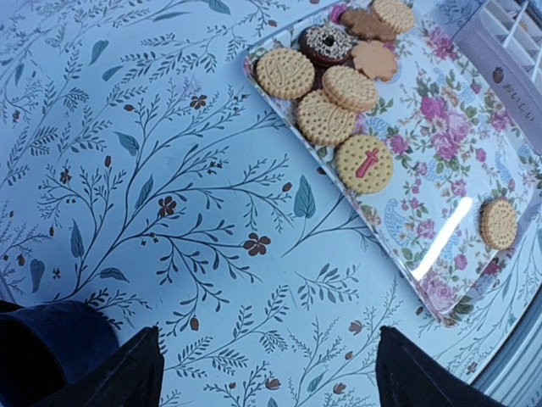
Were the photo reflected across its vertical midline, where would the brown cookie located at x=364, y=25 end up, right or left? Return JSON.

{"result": "left"}

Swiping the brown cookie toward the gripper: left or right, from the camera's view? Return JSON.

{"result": "left"}

